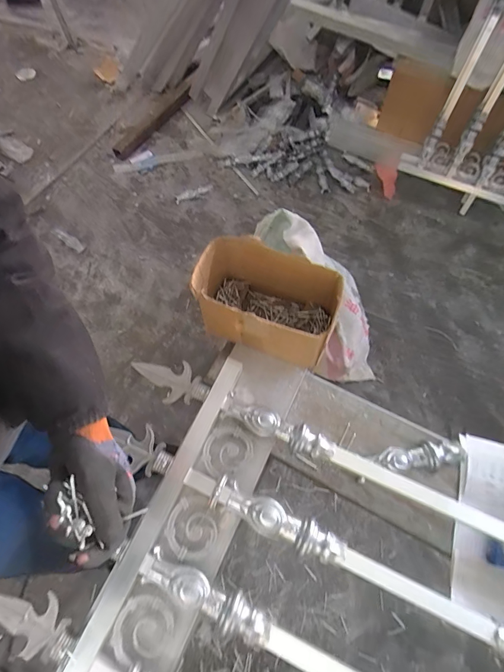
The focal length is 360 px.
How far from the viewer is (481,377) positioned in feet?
4.438

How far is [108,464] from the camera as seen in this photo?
1.237 feet

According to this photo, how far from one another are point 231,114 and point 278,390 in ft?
5.734

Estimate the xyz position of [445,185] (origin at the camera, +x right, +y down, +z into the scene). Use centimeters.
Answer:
(87.9, -68.5, 166.3)

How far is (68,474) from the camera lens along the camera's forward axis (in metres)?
0.374

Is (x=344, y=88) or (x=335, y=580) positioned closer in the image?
(x=335, y=580)

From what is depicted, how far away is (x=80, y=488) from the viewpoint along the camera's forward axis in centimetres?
36.0

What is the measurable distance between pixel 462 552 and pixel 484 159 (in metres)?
1.610

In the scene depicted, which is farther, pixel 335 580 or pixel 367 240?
pixel 367 240

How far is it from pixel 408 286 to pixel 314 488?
0.886 meters

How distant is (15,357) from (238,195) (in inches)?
59.26

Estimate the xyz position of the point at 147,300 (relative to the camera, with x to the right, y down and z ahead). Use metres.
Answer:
(-0.437, -0.150, 1.525)

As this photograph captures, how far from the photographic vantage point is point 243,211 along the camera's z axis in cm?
166.3

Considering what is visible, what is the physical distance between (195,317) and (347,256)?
27.52 inches

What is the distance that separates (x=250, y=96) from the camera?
203.6 centimetres

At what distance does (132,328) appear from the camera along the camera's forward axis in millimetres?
1471

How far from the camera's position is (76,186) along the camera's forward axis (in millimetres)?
1785

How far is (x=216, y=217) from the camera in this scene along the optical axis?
1.629 meters

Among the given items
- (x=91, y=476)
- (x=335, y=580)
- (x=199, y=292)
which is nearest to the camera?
(x=91, y=476)

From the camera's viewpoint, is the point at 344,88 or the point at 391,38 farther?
the point at 344,88

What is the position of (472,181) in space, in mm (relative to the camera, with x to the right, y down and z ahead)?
(988, -695, 1636)

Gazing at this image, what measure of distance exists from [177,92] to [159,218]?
0.843 metres

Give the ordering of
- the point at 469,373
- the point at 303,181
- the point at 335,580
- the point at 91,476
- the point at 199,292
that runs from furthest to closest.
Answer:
the point at 303,181
the point at 469,373
the point at 335,580
the point at 199,292
the point at 91,476
